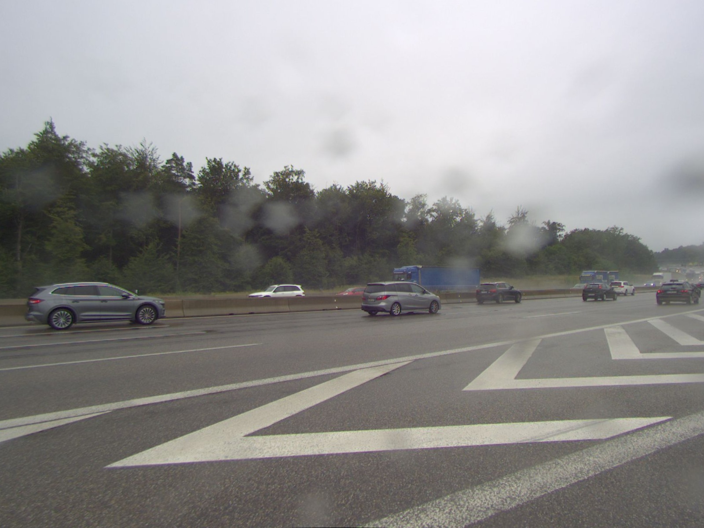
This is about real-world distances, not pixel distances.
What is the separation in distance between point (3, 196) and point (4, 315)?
63.4 meters

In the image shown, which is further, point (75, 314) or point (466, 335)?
point (75, 314)

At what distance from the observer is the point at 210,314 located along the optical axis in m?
21.7

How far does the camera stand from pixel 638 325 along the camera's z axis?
42.7 feet

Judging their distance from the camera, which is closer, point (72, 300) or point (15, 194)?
point (72, 300)

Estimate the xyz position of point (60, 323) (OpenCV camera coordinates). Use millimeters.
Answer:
(-10072, 1964, 14676)

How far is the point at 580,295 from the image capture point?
3728cm

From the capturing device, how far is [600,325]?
13240 millimetres

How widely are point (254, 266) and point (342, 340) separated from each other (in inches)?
2683

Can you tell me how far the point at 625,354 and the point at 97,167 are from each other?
3375 inches

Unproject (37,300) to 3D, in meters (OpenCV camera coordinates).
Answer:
(-10.61, 1.19, 14.34)

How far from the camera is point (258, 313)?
23.4 meters

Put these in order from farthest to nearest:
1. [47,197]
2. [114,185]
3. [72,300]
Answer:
[114,185], [47,197], [72,300]

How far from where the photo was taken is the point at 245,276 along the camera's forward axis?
72333 mm

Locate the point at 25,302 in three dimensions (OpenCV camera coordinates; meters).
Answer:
(-10.82, 1.22, 14.08)

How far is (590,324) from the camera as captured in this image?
44.7 feet

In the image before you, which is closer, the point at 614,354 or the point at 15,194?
the point at 614,354

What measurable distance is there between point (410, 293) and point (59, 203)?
2884 inches

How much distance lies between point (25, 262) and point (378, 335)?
68.6m

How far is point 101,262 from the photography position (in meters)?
65.1

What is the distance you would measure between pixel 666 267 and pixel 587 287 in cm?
926

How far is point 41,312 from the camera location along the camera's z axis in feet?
47.3

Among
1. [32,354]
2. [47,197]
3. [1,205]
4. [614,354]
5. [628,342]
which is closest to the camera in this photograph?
[614,354]
